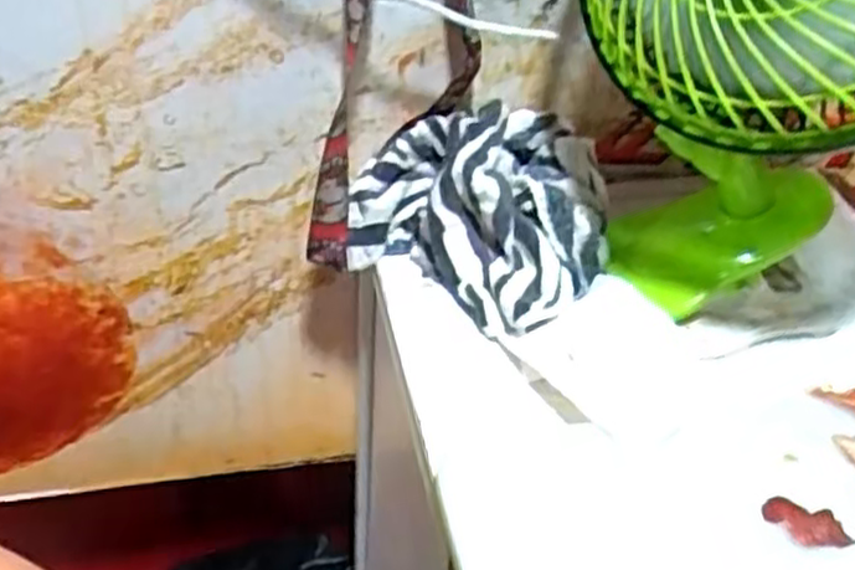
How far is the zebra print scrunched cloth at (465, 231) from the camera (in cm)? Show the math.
Edge pixels: (348, 218), (606, 218)
Physical size ~ 16.1 cm
Size in the image = 606 - 348 = 258 px
Focal length ~ 880 px
Distance = focal length * physical size / size in the image = 880 * 16.1 / 258 = 54.9 cm
